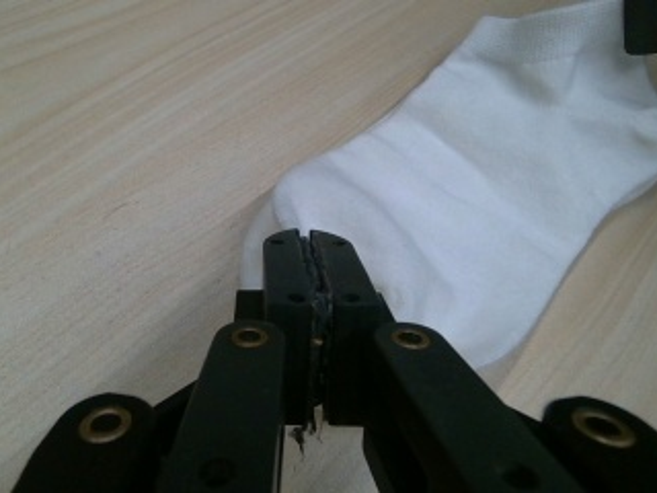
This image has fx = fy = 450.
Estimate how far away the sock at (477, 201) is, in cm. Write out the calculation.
True size ≈ 8.8 cm
Endpoints: (400, 104), (552, 296)
Apparent size = √((552 - 400)² + (296 - 104)²) = 245 px
Distance from the camera = focal length × true size / apparent size = 450 × 8.8 / 245 = 16.2 cm
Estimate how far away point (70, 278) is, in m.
0.127
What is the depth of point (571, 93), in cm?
17.5
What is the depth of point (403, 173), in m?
0.153
